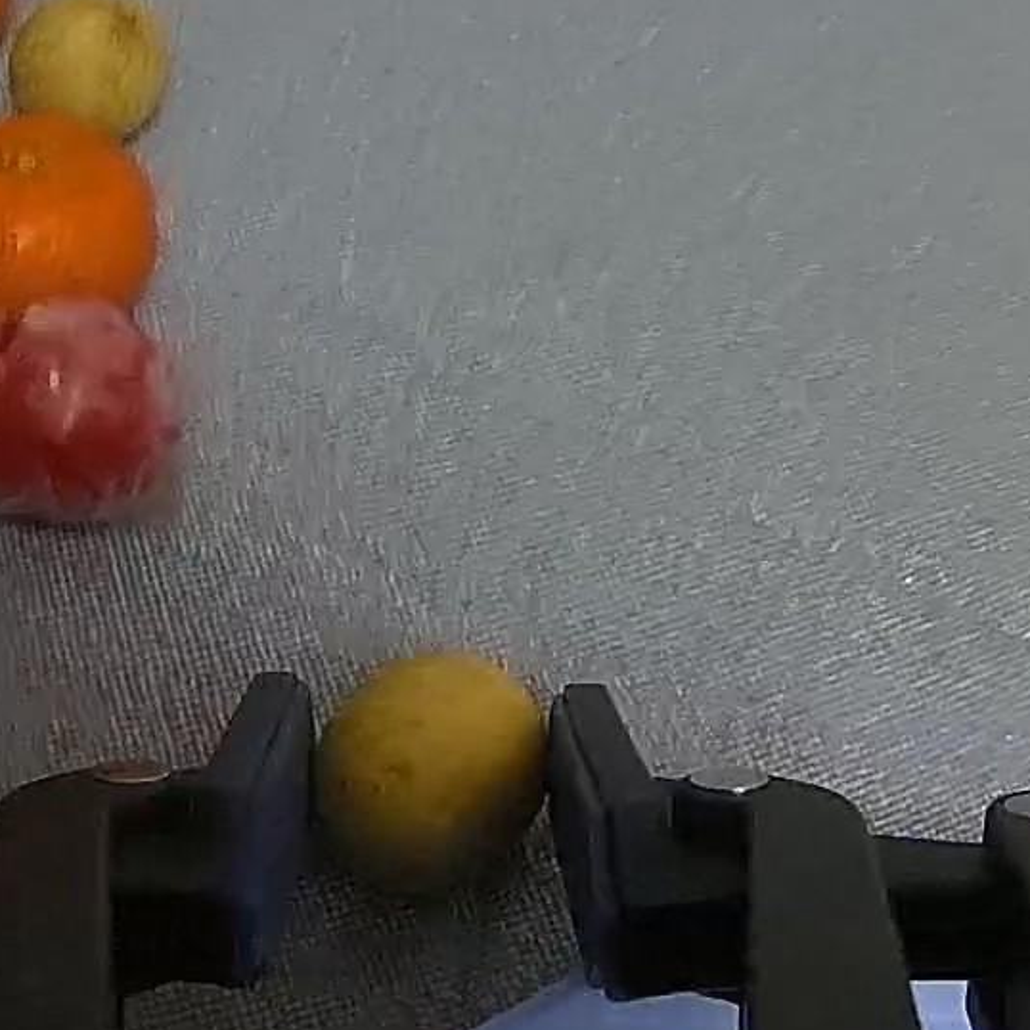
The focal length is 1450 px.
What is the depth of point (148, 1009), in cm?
15.4
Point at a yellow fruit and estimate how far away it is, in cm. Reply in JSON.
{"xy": [429, 759], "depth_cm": 13.4}
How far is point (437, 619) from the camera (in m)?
0.190
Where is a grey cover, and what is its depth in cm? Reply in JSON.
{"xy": [782, 276], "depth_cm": 23.2}
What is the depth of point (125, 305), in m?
0.204
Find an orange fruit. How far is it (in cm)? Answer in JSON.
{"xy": [37, 207], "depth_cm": 19.4}
